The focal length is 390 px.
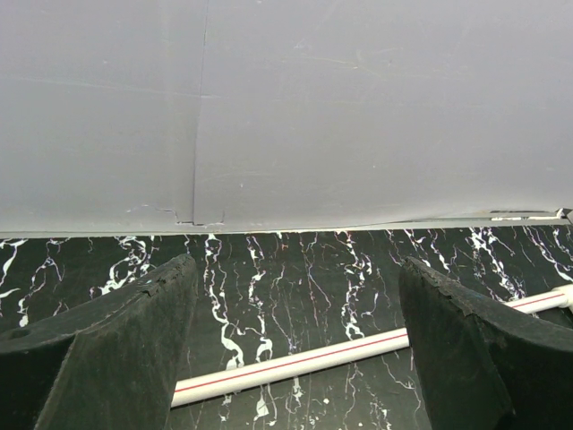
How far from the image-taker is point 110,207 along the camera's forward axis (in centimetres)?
53.0

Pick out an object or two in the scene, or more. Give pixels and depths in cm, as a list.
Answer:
- red-striped white pipe [306,363]: 46.9 cm

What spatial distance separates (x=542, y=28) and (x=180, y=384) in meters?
0.576

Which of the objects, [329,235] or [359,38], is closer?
[359,38]

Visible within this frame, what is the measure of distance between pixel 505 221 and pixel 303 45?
0.557 m

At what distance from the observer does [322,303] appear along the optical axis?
1.802ft

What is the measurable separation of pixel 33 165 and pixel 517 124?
2.113 ft

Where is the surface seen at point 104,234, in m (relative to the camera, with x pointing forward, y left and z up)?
(0.555, 0.256, -0.027)

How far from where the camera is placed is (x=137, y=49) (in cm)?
36.9

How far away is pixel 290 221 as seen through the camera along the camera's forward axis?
61.8 cm

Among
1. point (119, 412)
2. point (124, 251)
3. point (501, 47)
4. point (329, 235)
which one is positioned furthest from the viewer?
point (329, 235)

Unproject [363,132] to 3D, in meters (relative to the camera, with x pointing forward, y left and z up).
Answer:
(0.503, -0.101, 0.108)

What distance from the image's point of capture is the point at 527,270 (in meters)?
0.659

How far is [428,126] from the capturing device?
0.519m

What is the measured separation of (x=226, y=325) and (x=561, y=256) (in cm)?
62.7

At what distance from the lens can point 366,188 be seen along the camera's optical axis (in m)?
0.596

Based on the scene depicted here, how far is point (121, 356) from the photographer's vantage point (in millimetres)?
89

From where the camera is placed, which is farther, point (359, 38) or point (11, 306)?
point (11, 306)
